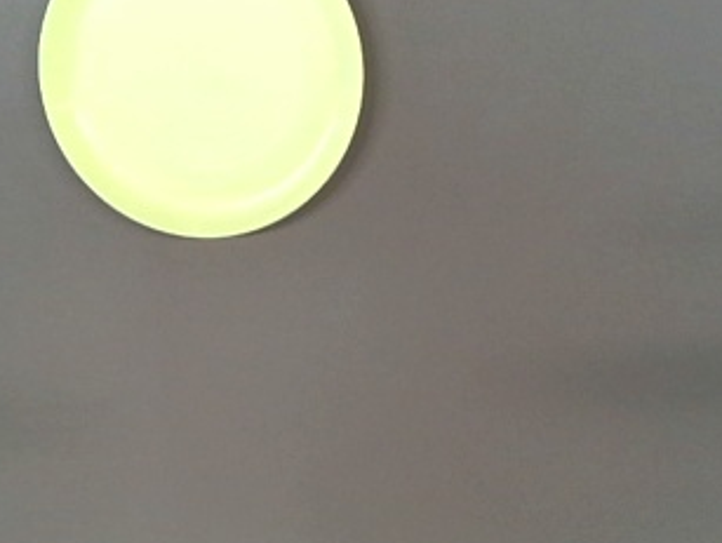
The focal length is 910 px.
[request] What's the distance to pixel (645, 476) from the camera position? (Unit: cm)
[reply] 59.1 centimeters.
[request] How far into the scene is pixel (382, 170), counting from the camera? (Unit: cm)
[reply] 54.5 centimeters.
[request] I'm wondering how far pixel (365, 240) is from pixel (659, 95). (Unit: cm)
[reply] 18.7 centimeters.
